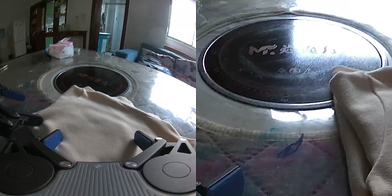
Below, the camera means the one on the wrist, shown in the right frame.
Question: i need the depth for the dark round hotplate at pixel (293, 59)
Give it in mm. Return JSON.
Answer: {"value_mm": 303}

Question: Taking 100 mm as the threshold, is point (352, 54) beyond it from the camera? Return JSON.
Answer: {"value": true}

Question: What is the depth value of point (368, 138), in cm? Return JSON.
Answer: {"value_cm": 16.8}

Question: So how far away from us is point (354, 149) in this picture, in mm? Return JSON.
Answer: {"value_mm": 175}

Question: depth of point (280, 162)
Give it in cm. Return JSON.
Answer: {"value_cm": 17.6}

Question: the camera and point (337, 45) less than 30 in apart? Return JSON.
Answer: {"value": true}

